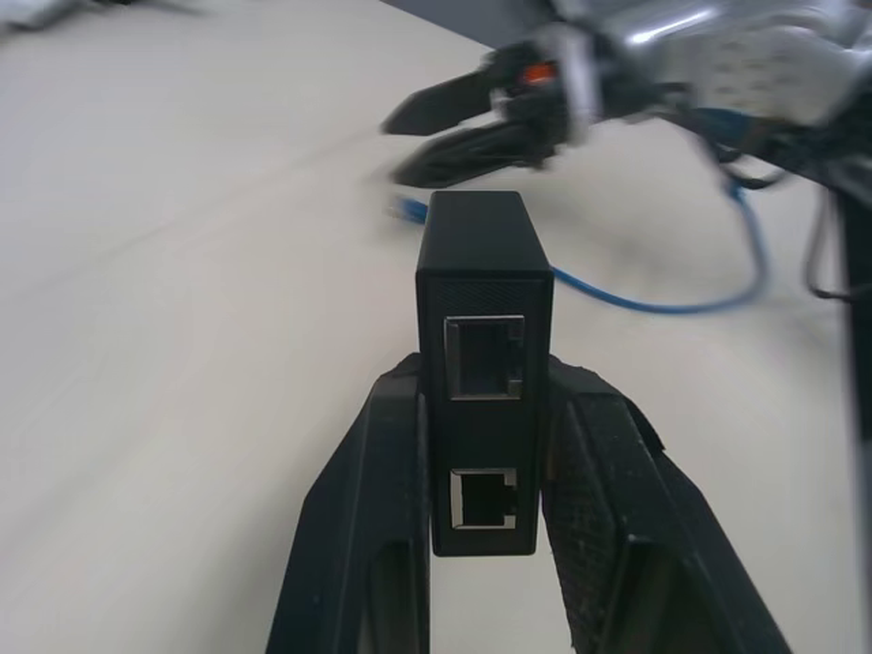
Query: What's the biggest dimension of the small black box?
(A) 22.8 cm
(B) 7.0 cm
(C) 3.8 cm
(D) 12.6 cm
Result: (B) 7.0 cm
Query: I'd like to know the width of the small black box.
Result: 1.9 cm
